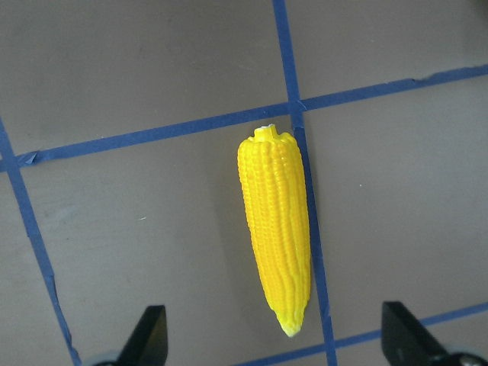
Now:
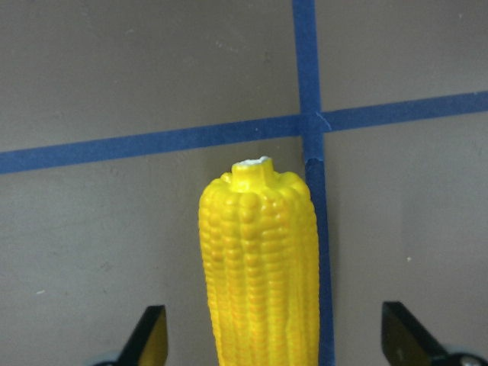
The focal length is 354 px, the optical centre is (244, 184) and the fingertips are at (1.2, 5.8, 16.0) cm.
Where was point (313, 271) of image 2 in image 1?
[301, 184]
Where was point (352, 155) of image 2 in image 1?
[320, 124]
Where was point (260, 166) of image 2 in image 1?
[269, 128]
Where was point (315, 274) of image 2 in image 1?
[303, 186]
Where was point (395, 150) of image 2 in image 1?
[344, 119]
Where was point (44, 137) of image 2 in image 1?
[146, 124]
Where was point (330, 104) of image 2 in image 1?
[305, 95]
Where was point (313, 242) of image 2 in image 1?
[300, 168]
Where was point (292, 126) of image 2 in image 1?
[284, 109]
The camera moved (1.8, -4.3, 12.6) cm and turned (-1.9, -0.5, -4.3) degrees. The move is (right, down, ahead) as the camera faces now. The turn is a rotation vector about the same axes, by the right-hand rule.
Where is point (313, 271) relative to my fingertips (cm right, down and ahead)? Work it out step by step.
In image 1: (301, 184)
Lens distortion: small
Without the rotation = (301, 184) rotated by (1.9, 0.5, 4.3) degrees = (304, 177)
Parallax in y = 177 - 271 = -94 px
Pixels from centre = 177 - 184 = -7 px
Depth = (focal length × move down - pixels from centre × move ahead) / parallax = (354 × (-4.3) - (-7) × 12.6) / (-94) = (-1522.2 - (-88.2)) / (-94) = -1434 / (-94) = 15.3 cm
Right of the camera = (x - centre x) × depth / focal length = (313 - 244) × 15.3 / 354 = 3.0 cm
Down from the camera = (y - centre y) × depth / focal length = (271 - 184) × 15.3 / 354 = 3.8 cm
Offset = (right, down, depth) - fingertips = (3.0, 3.8, 15.3) - (1.2, 5.8, 16.0) = (1.8, -2.0, -0.7) cm
Is that point where the fingertips would close? no
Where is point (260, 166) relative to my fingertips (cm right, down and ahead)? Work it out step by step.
In image 1: (269, 128)
Lens distortion: small
Without the rotation = (269, 128) rotated by (1.9, 0.5, 4.3) degrees = (277, 118)
Parallax in y = 118 - 166 = -48 px
Pixels from centre = 118 - 184 = -66 px
Depth = (focal length × move down - pixels from centre × move ahead) / parallax = (354 × (-4.3) - (-66) × 12.6) / (-48) = (-1522.2 - (-831.6)) / (-48) = -690.6 / (-48) = 14.4 cm
Right of the camera = (x - centre x) × depth / focal length = (260 - 244) × 14.4 / 354 = 0.7 cm
Down from the camera = (y - centre y) × depth / focal length = (166 - 184) × 14.4 / 354 = -0.7 cm
Offset = (right, down, depth) - fingertips = (0.7, -0.7, 14.4) - (1.2, 5.8, 16.0) = (-0.5, -6.5, -1.6) cm
Is that point where the fingertips would close? no
